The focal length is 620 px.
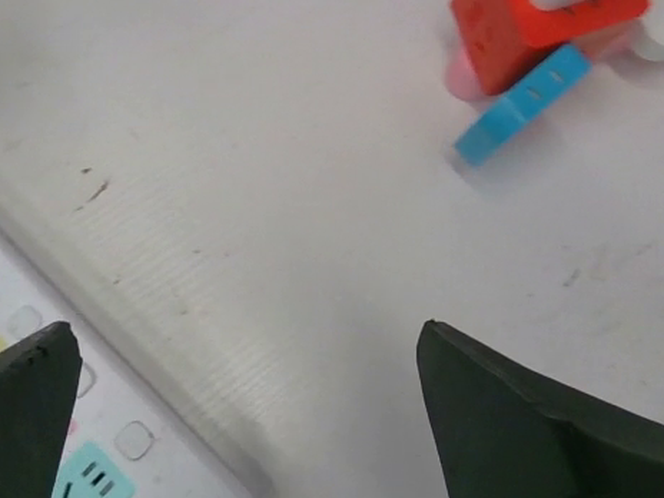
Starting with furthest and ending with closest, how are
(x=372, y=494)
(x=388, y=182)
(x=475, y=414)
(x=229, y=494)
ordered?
(x=388, y=182) > (x=372, y=494) > (x=229, y=494) > (x=475, y=414)

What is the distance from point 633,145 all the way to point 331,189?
0.551ft

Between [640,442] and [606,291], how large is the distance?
274mm

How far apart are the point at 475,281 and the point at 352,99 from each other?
0.127m

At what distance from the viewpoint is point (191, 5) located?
1.277 feet

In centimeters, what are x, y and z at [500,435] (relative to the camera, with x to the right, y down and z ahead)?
(2.7, 3.1, 10.6)

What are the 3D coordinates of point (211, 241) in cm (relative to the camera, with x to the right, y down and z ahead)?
(-6.8, -0.4, 34.0)

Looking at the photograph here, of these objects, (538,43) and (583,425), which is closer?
(583,425)

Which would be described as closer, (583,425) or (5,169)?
(583,425)

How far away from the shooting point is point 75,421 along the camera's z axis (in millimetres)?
280

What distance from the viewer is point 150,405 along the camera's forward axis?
0.285m

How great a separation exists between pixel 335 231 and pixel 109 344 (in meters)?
0.138

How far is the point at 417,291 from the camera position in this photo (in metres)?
0.333

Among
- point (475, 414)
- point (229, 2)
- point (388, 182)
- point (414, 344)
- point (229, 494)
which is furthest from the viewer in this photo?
point (229, 2)

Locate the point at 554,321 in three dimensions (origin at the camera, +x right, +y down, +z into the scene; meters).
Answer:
(0.112, 0.037, 0.331)

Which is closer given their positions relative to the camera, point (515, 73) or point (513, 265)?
point (515, 73)

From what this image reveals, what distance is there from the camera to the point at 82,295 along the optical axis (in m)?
0.329

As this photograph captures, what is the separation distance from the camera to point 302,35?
383mm

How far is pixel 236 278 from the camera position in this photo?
334 millimetres

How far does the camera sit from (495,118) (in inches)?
11.24

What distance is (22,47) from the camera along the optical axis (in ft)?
1.245

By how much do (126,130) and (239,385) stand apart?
167 mm

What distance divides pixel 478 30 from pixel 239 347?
201 mm
